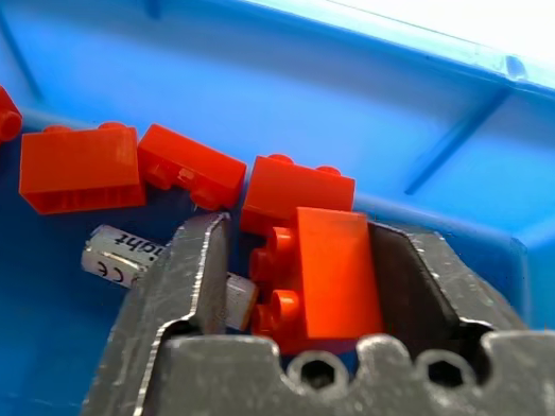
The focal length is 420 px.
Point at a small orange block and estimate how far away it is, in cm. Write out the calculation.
Location: (73, 170)
Endpoints: (20, 173), (137, 162)
Apparent span = √((137 − 20)² + (173 − 162)²) = 118 px
Real span ≈ 3.1 cm
Distance from the camera = focal length × real span / apparent span = 420 × 3.1 / 118 = 11.0 cm
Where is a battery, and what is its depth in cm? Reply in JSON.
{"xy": [116, 255], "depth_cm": 11.2}
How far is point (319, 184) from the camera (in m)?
0.125
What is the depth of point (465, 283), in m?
0.068
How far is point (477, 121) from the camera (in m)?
0.108
